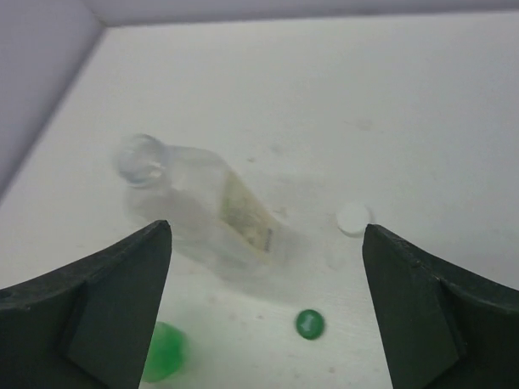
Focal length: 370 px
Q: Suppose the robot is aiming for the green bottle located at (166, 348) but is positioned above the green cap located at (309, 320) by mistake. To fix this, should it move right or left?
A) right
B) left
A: B
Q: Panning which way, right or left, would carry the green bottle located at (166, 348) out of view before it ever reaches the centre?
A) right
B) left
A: A
